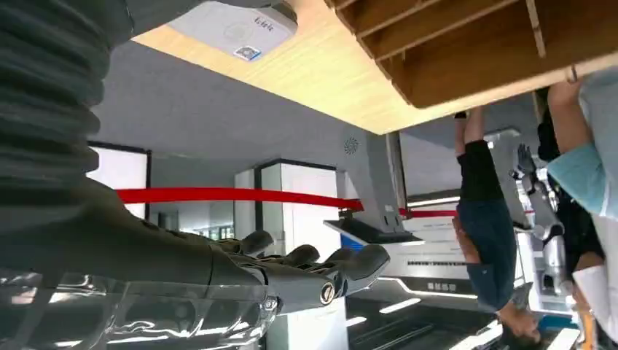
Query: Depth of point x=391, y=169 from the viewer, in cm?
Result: Looks like 154.4 cm.
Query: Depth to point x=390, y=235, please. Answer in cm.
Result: Its depth is about 138.6 cm.
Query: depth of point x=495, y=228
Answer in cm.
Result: It's 167.4 cm away.
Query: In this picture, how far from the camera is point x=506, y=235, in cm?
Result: That's 166.4 cm.
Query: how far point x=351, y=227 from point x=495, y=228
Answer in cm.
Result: About 84.7 cm, straight-line.
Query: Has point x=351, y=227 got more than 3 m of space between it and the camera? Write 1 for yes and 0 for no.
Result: 0
